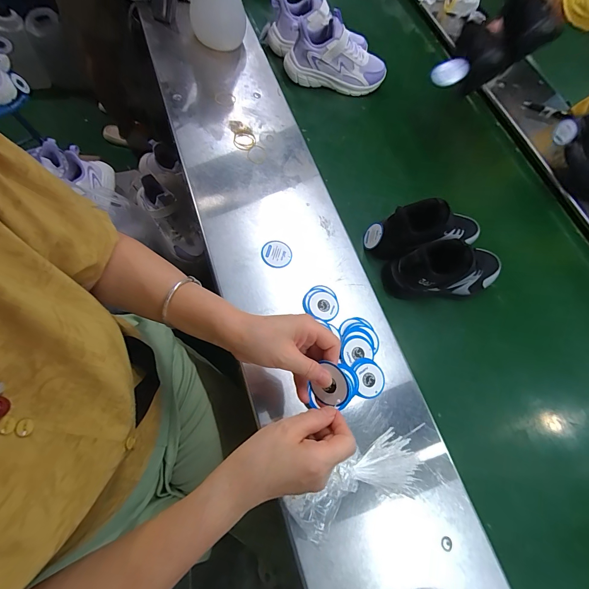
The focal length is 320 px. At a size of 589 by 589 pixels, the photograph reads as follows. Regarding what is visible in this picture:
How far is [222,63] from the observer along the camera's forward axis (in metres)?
0.664

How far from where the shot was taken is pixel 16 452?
237 millimetres

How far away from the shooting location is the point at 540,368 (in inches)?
21.50

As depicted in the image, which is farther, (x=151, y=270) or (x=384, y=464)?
(x=384, y=464)

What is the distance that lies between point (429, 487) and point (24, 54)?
6.516 feet

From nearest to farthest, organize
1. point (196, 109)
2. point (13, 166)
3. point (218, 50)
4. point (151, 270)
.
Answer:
point (13, 166) < point (151, 270) < point (196, 109) < point (218, 50)

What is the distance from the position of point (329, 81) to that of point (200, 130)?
0.346m

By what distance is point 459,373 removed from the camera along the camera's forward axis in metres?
0.518

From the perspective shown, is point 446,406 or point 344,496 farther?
point 446,406

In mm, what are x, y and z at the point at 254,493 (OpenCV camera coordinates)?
(-33, 164, 260)

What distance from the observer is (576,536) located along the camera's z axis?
44.6cm

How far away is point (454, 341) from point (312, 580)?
1.284 ft

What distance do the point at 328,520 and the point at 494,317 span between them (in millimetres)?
440

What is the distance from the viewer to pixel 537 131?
2.756 feet

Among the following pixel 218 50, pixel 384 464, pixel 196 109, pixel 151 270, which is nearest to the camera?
pixel 151 270

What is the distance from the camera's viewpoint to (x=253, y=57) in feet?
2.247

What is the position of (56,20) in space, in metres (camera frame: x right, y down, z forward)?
(-0.954, -1.095, 1.261)

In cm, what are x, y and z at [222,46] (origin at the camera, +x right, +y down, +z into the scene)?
(-15.3, -52.7, 66.9)

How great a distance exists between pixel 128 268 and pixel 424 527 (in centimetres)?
46.8

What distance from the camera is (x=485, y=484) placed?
1.498ft

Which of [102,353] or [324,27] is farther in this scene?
[324,27]

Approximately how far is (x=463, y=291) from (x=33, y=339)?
1.910ft

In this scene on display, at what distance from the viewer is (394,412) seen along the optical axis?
437 millimetres
